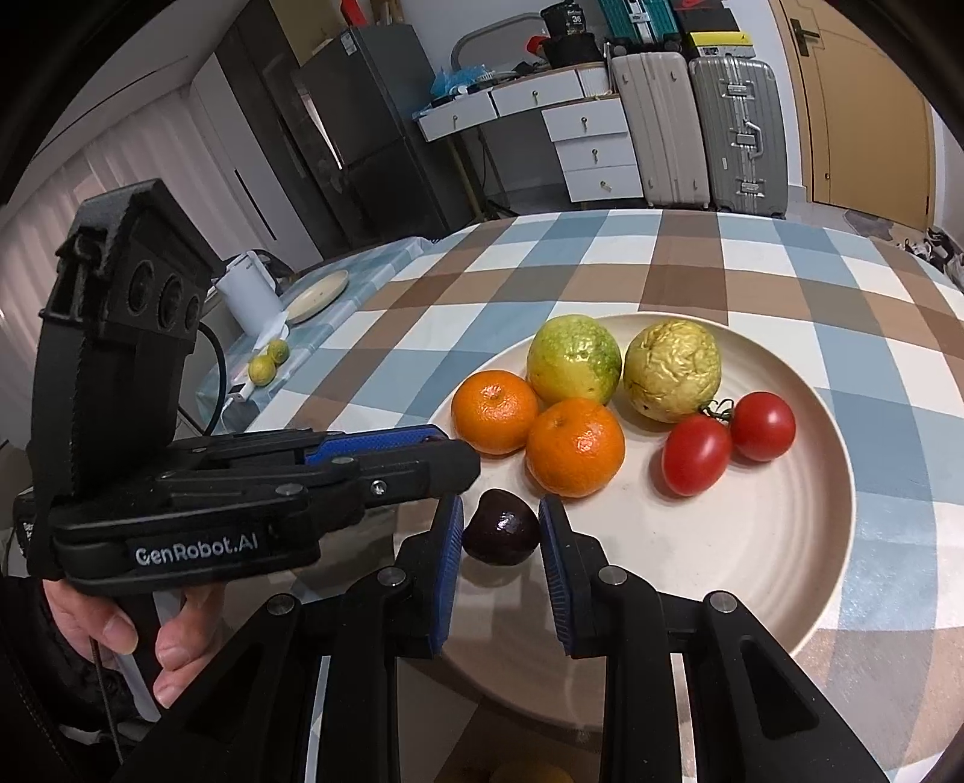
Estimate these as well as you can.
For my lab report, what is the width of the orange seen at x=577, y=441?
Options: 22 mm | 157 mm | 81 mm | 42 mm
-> 42 mm
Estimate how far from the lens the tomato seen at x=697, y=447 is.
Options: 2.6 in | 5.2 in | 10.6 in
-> 5.2 in
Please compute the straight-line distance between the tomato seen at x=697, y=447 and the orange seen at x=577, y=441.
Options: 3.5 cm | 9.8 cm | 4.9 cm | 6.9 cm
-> 4.9 cm
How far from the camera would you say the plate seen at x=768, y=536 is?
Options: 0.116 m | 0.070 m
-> 0.116 m
